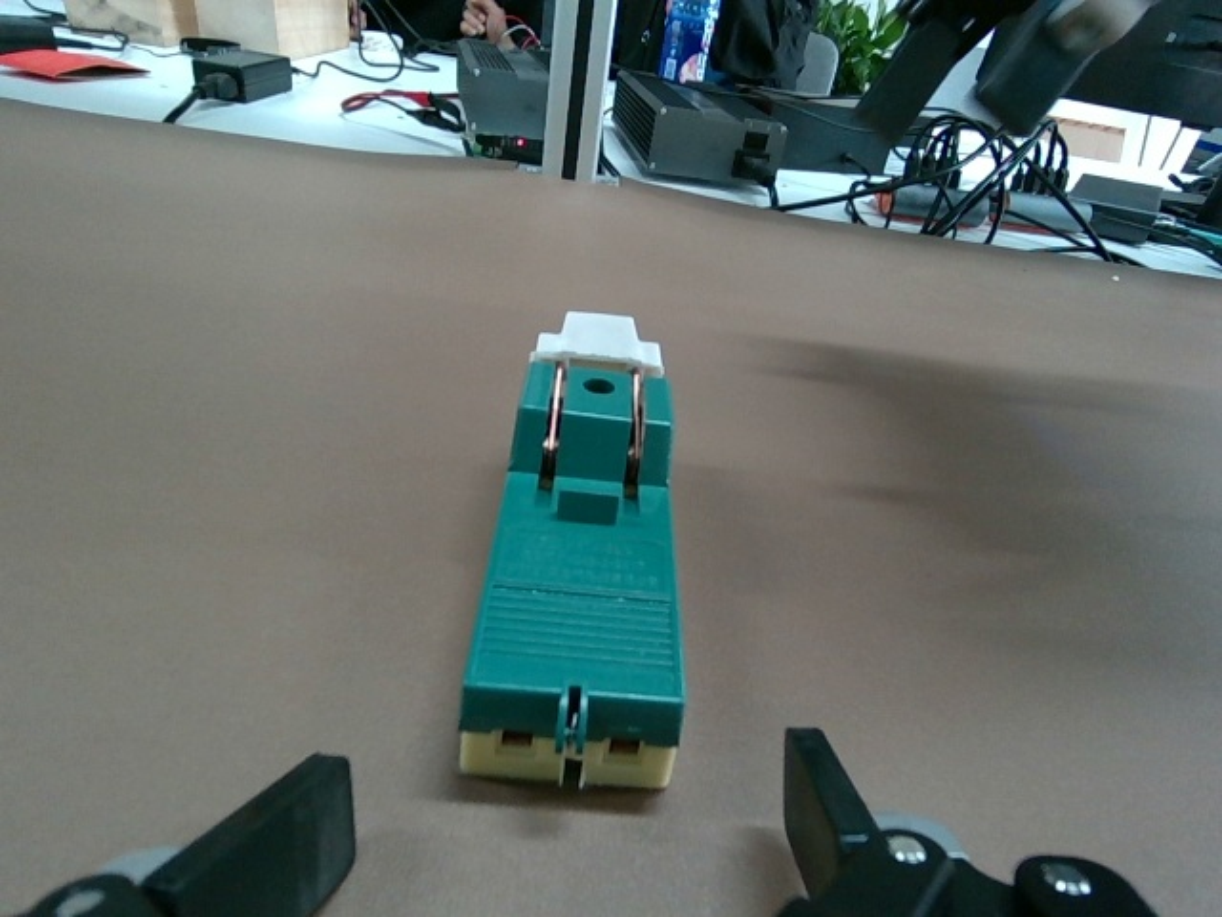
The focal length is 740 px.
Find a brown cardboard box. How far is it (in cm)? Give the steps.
Position in the image: (277, 37)
Opposite edges: (199, 28), (348, 28)
Apparent size = 348 − 199 = 149 px
Actual size ≈ 18.2 cm
Depth = focal length × actual size ÷ apparent size = 740 × 18.2 ÷ 149 = 90.4 cm
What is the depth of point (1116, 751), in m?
0.179
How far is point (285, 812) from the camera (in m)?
0.122
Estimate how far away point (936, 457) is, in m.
0.289
